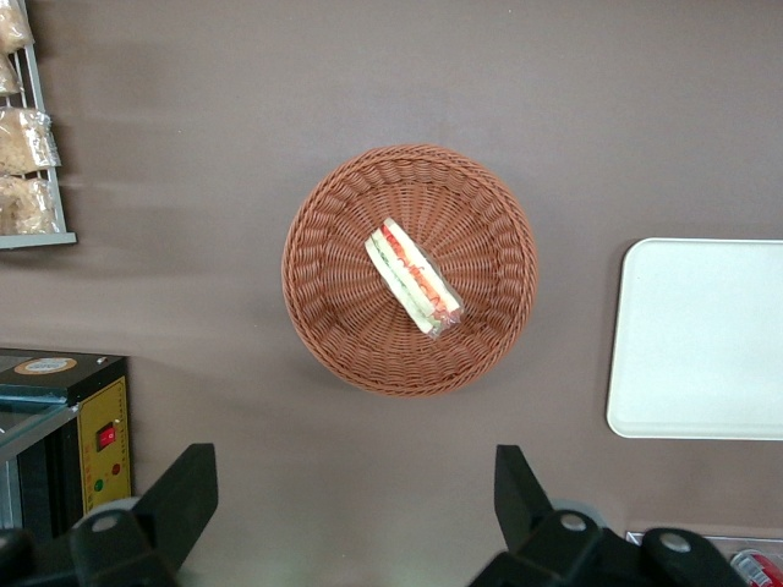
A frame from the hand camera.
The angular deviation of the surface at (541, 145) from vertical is 90°.
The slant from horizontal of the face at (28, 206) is 17°.
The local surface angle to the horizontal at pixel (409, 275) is 41°.
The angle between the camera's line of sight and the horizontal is 80°.
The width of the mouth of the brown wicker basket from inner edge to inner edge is 0.275 meters.
